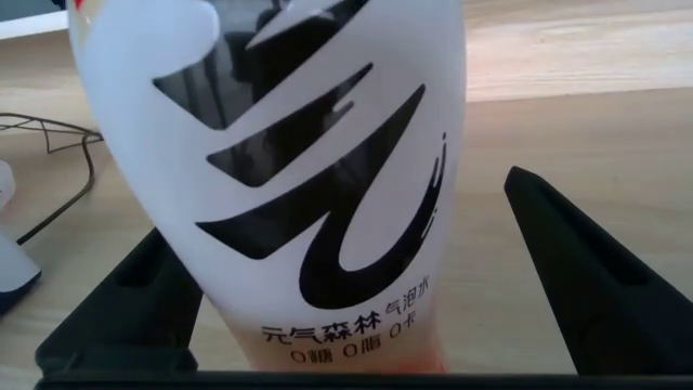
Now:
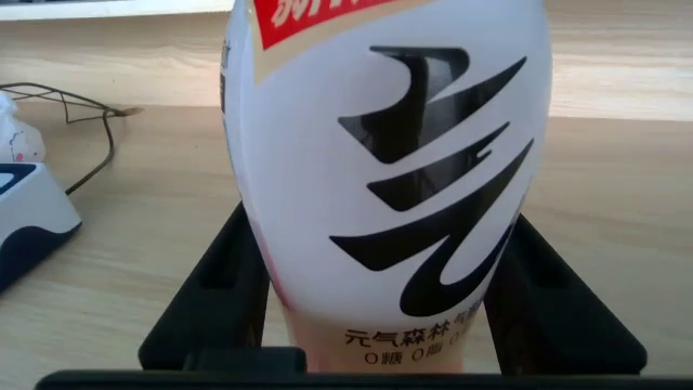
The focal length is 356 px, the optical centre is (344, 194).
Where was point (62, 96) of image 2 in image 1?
[42, 125]
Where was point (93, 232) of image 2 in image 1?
[55, 283]
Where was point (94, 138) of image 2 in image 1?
[73, 166]
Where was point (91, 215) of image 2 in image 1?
[55, 260]
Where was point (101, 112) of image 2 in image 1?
[81, 137]
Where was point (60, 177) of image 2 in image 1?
[26, 216]
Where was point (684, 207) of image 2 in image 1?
out of view
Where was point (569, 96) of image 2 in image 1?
[615, 65]
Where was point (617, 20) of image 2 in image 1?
out of view
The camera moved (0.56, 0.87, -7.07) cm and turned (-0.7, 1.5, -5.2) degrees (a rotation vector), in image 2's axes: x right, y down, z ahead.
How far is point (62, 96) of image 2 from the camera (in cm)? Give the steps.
In image 1: (42, 125)
Lens distortion: small
With the camera's turn undone = (42, 125) rotated by (0.7, -1.5, 5.2) degrees = (33, 91)
Disparity in x = 33 - 62 = -29 px
Pixels from centre = 33 - 344 = -311 px
Depth = (focal length * move right - pixels from centre * move ahead) / disparity = (356 * 0.56 - (-311) * (-7.07)) / (-29) = (199.36 - 2198.77) / (-29) = -1999.41 / (-29) = 68.9 cm
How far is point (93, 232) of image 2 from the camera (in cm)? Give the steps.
In image 1: (55, 283)
Lens distortion: small
With the camera's turn undone = (55, 283) rotated by (0.7, -1.5, 5.2) degrees = (33, 253)
Disparity in x = 33 - 93 = -60 px
Pixels from centre = 33 - 344 = -311 px
Depth = (focal length * move right - pixels from centre * move ahead) / disparity = (356 * 0.56 - (-311) * (-7.07)) / (-60) = (199.36 - 2198.77) / (-60) = -1999.41 / (-60) = 33.3 cm
